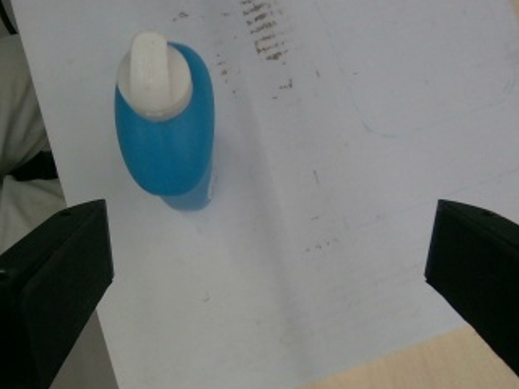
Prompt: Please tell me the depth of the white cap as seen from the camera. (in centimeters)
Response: 14.9 cm

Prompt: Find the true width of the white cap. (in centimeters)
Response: 3.2 cm

